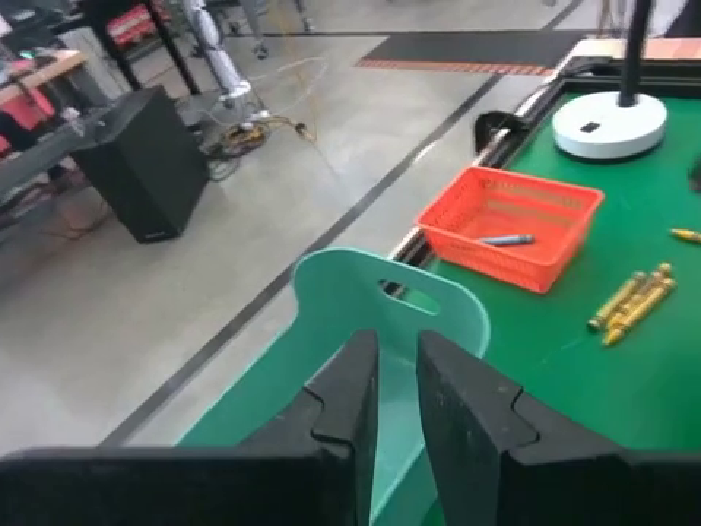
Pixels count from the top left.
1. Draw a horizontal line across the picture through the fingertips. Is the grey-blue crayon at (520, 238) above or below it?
above
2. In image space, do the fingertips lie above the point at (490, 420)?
yes
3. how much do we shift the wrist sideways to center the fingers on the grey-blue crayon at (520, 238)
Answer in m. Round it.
0.17 to the right
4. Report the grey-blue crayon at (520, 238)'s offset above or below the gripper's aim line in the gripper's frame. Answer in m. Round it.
0.09 down
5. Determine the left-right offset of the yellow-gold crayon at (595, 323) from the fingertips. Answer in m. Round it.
0.20 to the right
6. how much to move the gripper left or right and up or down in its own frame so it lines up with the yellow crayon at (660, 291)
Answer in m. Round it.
0.26 to the right; 0.11 down
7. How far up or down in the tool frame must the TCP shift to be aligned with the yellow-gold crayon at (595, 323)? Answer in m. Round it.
0.13 down
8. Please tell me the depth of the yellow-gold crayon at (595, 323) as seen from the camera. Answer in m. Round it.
0.41
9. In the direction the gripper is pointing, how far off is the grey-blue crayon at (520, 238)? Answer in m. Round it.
0.39
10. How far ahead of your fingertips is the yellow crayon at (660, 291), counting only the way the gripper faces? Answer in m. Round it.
0.29
